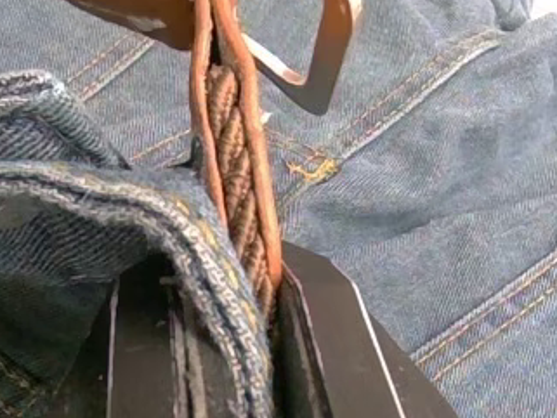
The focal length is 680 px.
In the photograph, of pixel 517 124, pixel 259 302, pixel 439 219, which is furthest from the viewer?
pixel 517 124

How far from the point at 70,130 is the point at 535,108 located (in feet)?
0.777

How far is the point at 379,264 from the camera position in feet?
0.681

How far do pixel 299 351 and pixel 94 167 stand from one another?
0.115 ft

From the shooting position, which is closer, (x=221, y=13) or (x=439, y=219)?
(x=221, y=13)

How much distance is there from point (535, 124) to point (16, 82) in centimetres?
23.8

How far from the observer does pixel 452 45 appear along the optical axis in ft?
0.956

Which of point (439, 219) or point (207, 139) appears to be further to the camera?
point (439, 219)

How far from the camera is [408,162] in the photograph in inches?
9.43

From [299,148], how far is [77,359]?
16.8cm

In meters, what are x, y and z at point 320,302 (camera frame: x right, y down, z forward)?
(0.004, 0.010, 0.072)

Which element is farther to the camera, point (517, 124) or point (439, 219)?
point (517, 124)

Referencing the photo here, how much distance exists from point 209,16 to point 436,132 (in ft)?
0.578

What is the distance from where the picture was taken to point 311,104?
5.88 inches

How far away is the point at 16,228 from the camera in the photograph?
83 millimetres

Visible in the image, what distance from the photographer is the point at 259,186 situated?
0.267 ft

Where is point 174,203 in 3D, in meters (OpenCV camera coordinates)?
(-0.011, -0.001, 0.073)

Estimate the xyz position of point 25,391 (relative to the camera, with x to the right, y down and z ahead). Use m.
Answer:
(-0.054, 0.039, 0.138)

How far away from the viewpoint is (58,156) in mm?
83

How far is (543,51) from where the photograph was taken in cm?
29.3

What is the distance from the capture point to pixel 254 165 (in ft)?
0.270

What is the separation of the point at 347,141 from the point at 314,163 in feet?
0.063

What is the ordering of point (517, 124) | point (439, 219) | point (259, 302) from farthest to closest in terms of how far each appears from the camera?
point (517, 124) → point (439, 219) → point (259, 302)
